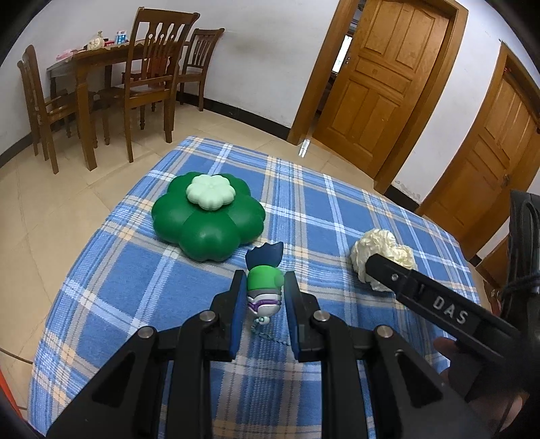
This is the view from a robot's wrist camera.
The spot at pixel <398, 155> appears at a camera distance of 54.5 inches.
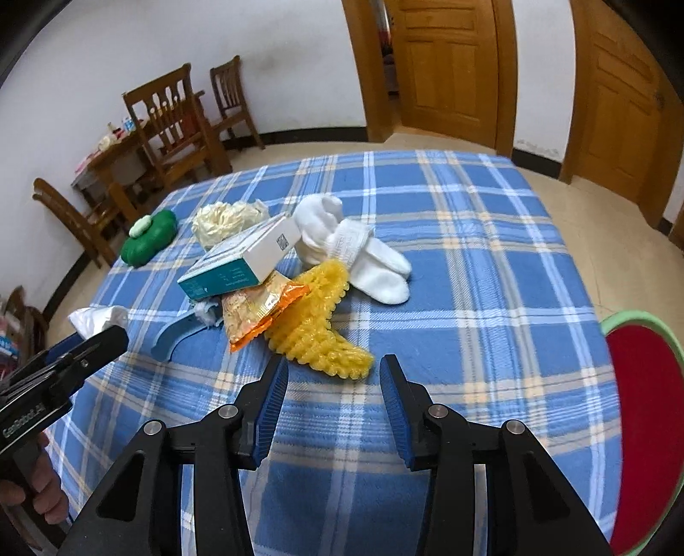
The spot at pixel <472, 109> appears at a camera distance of 50.4 inches.
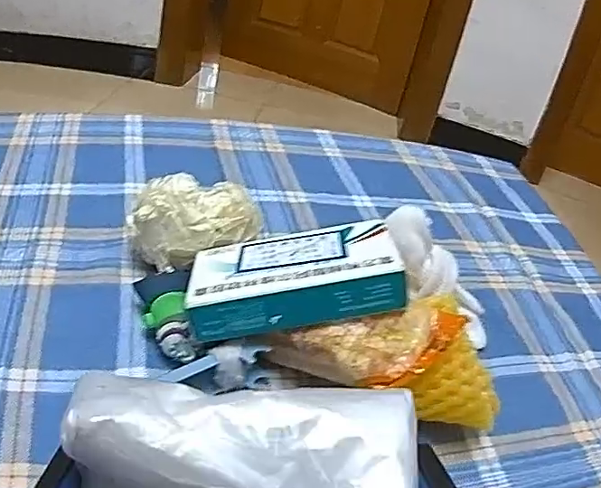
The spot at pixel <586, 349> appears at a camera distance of 12.2 inches.
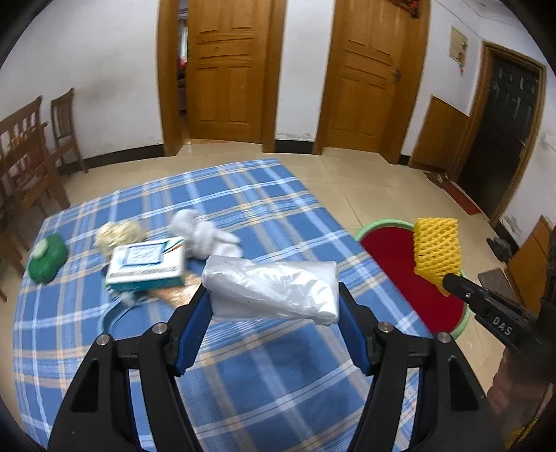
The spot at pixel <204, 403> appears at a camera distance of 5.1 inches.
